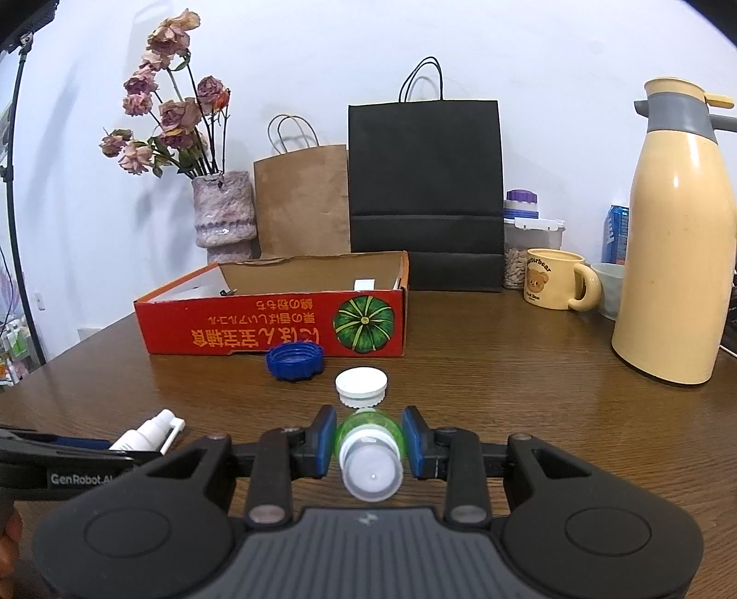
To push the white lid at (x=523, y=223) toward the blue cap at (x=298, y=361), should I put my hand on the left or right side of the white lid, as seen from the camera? right
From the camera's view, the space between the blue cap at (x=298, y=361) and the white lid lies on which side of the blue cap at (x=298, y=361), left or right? right
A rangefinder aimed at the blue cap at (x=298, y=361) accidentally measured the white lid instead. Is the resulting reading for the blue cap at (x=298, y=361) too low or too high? too high
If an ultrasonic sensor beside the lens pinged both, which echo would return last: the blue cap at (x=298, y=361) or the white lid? the white lid
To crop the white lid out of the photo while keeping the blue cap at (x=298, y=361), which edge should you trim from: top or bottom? top
